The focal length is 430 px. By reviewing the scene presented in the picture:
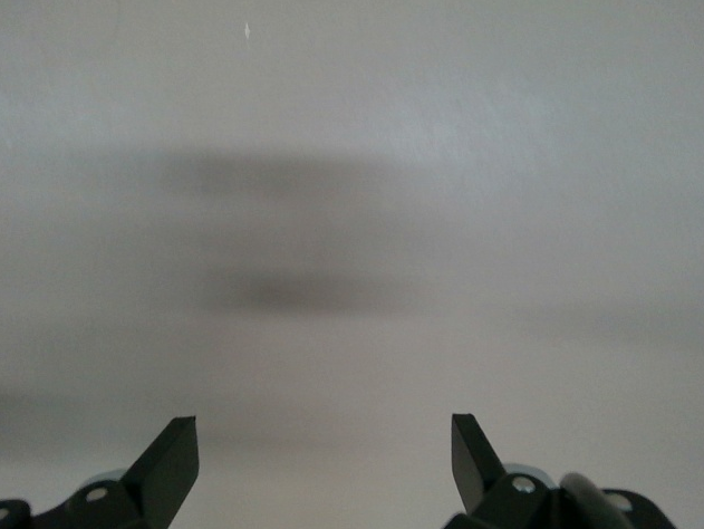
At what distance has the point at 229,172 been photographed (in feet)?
1.07

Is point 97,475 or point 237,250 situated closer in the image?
point 237,250

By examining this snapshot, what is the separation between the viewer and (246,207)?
333 mm

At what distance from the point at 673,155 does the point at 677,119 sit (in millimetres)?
25

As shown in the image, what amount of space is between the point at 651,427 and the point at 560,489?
33.2 centimetres

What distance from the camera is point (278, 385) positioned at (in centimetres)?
37.0

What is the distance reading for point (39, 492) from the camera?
40.9cm

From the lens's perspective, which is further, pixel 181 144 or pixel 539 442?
pixel 539 442

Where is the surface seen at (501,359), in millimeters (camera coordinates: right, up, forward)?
(123, -79, 355)

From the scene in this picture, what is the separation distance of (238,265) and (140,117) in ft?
0.43

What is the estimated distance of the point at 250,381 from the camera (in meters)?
0.37

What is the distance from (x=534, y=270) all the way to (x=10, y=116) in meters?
0.42

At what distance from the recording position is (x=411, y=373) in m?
0.36

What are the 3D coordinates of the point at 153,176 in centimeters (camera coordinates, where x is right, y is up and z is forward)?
(-15.3, 6.7, 33.0)

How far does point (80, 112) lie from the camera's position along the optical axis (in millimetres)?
321

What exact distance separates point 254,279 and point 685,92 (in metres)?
0.34

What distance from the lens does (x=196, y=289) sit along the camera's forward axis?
351 mm

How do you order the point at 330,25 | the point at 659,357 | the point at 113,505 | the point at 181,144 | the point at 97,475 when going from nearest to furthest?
the point at 113,505 < the point at 330,25 < the point at 181,144 < the point at 659,357 < the point at 97,475

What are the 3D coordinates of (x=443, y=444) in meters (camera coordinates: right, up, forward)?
(0.080, -0.158, 0.377)

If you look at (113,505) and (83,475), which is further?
(83,475)

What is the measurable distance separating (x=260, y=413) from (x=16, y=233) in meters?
0.25

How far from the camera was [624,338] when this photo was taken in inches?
13.60

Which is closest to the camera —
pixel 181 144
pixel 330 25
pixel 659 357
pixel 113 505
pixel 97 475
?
pixel 113 505
